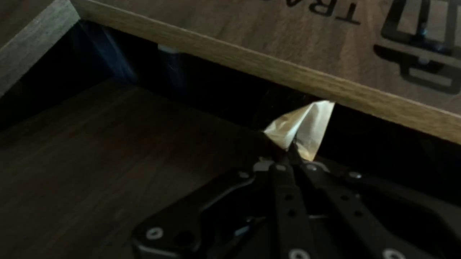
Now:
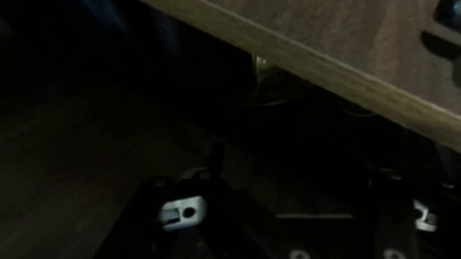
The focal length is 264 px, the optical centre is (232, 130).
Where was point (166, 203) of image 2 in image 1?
on the gripper
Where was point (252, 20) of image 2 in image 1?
[250, 48]
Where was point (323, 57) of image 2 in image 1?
[304, 69]
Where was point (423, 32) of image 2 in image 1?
[374, 45]
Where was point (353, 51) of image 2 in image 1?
[325, 62]
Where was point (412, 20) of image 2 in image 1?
[365, 38]
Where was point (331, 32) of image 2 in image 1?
[308, 51]
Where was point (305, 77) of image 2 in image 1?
[294, 86]
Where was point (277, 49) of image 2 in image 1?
[270, 68]
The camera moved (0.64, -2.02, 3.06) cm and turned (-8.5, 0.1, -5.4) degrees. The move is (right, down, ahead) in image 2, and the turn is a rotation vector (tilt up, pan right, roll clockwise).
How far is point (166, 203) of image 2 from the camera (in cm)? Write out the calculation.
In image 1: it moves with the camera, so can't triangulate
Depth by eye ≈ 10.0 cm
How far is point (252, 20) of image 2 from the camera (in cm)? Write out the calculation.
In image 1: (250, 48)
Lens distortion: small
With the camera's turn undone = (250, 48) rotated by (8.5, -0.1, 5.4) degrees = (261, 5)
Parallax in y = 5 − 20 = -15 px
Pixels from centre = 5 − 130 = -125 px
Depth = (focal length × move down − pixels from centre × move ahead) ÷ parallax = (264 × (-2.02) − (-125) × 3.06) ÷ (-15) = (-533.28 − (-382.5)) ÷ (-15) = -150.78 ÷ (-15) = 10.1 cm
